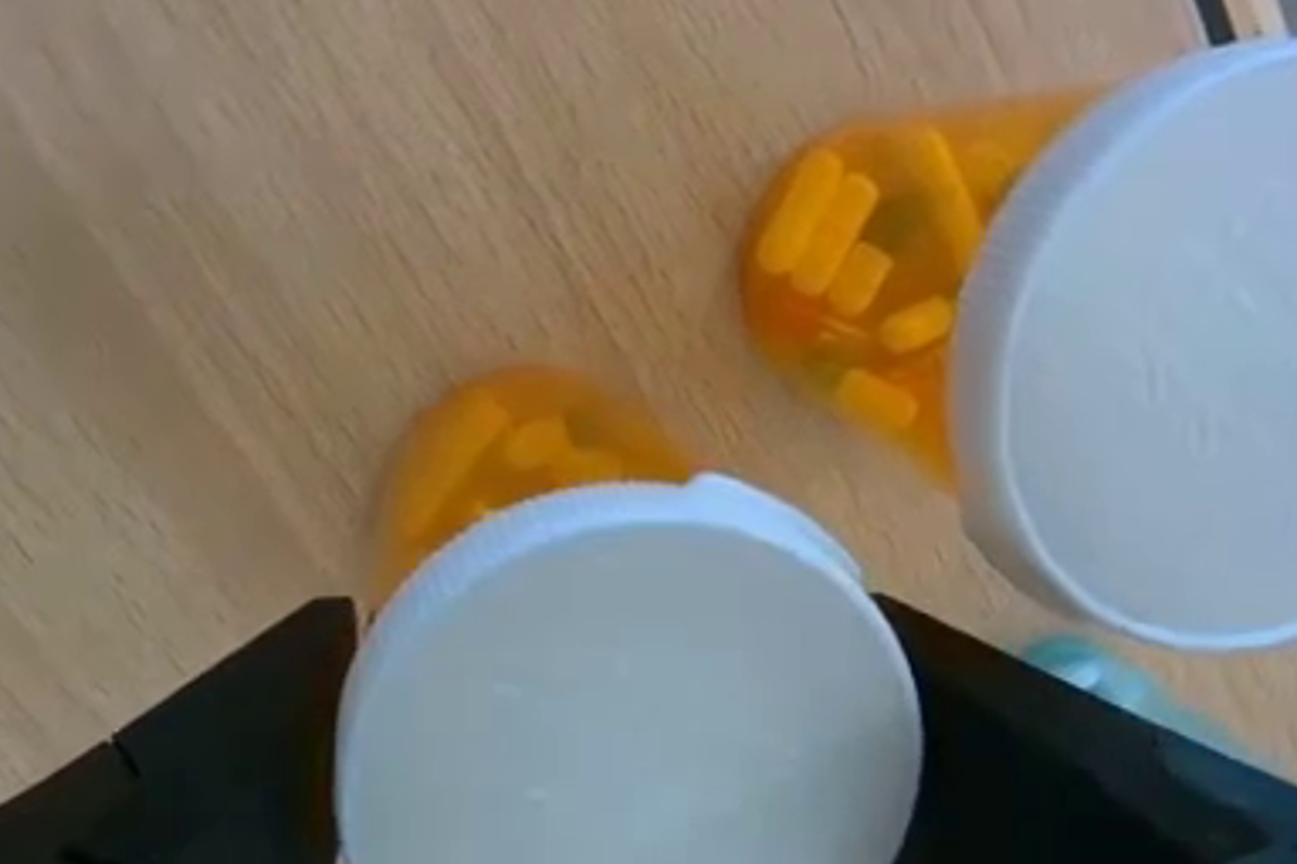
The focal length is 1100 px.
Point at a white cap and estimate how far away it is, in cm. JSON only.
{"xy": [1258, 337], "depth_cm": 7.7}
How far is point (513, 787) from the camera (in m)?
0.081
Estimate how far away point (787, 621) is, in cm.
7.9
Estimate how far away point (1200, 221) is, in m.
0.074
